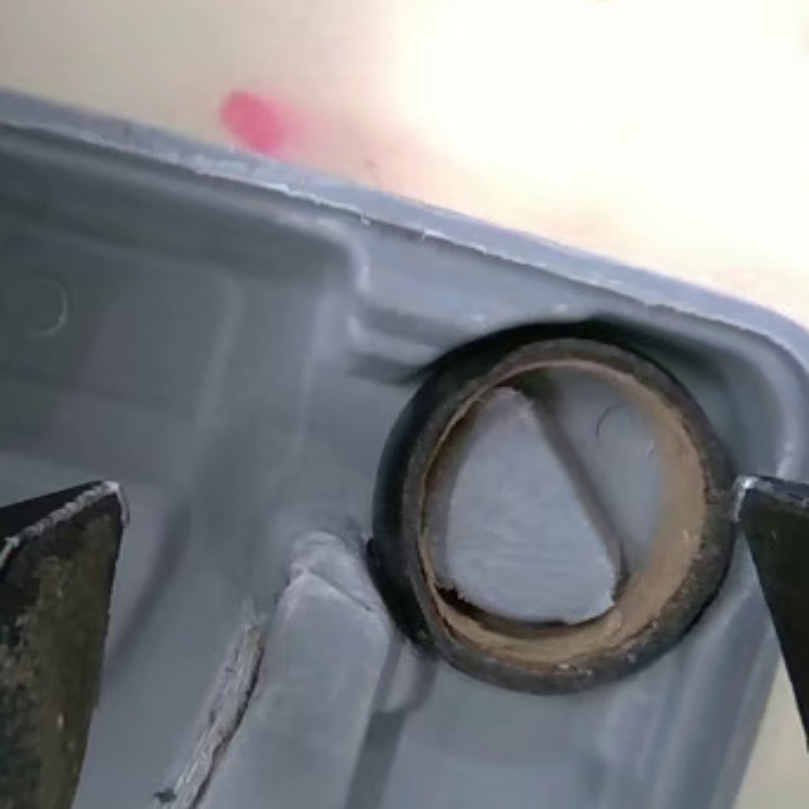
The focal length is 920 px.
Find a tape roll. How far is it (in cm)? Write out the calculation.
Location: (538, 656)
Opposite edges: (472, 675), (633, 352)
Apparent span = sqrt((633 - 472)^2 + (675 - 352)^2) = 361 px
Real span: about 4.1 cm
Distance from the camera = focal length * real span / apparent span = 920 * 4.1 / 361 = 10.4 cm
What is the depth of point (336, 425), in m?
0.11
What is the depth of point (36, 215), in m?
0.10
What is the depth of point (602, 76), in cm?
11.2
